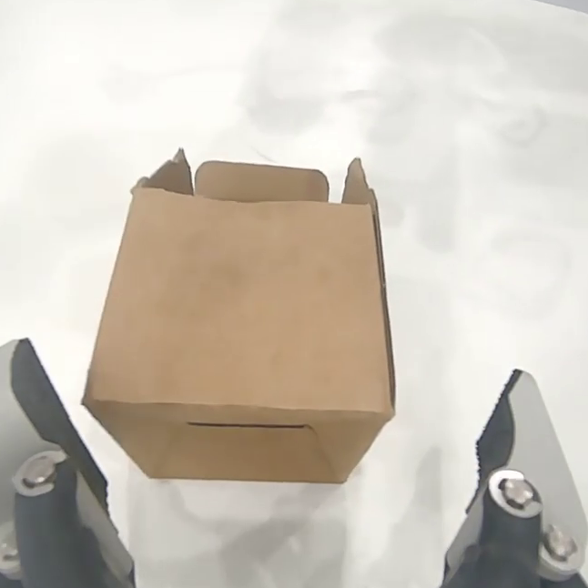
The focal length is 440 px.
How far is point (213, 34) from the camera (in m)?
0.351
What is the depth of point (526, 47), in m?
0.377
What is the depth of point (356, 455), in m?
0.145
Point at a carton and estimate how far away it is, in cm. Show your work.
Pixel: (248, 313)
Endpoints: (102, 314), (388, 323)
Size in the image = sqrt((388 - 102)**2 + (323 - 314)**2) = 286 px
True size ~ 7.6 cm
Distance from the camera = focal length * true size / size in the image = 440 * 7.6 / 286 = 11.7 cm
